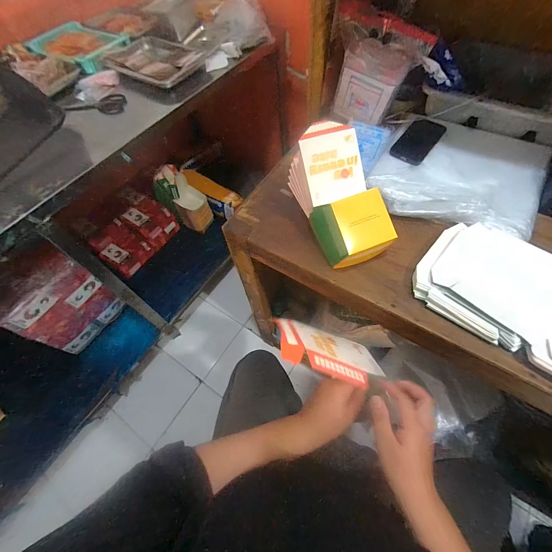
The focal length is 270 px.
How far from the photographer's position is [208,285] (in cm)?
126.6

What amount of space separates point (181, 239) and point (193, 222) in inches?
4.29

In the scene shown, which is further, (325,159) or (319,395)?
(325,159)

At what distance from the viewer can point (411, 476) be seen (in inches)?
12.11

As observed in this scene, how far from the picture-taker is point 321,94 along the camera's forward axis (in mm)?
618

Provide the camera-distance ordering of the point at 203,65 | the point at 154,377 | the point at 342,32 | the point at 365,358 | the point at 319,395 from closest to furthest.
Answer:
the point at 319,395 → the point at 365,358 → the point at 342,32 → the point at 203,65 → the point at 154,377

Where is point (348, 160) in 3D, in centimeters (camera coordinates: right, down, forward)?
(12.2, -19.4, 45.4)

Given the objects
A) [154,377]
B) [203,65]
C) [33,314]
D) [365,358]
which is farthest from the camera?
[154,377]

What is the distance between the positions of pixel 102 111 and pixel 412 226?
0.797 m

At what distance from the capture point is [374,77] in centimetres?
54.5

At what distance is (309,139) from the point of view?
0.435 meters

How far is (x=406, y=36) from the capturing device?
505mm

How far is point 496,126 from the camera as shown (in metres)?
0.565

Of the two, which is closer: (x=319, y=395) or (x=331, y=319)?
(x=319, y=395)

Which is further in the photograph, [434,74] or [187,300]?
[187,300]

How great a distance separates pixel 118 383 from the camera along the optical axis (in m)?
1.108

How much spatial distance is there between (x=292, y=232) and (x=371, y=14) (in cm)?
41.4

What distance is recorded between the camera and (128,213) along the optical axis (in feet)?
3.823

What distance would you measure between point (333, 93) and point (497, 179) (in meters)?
0.400

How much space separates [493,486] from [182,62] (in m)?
1.384

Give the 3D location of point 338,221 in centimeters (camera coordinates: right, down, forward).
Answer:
(9.7, -8.5, 41.9)

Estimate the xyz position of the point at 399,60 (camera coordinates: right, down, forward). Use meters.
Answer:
(0.243, -0.422, 0.531)

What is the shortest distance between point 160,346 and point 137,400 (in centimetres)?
22.1
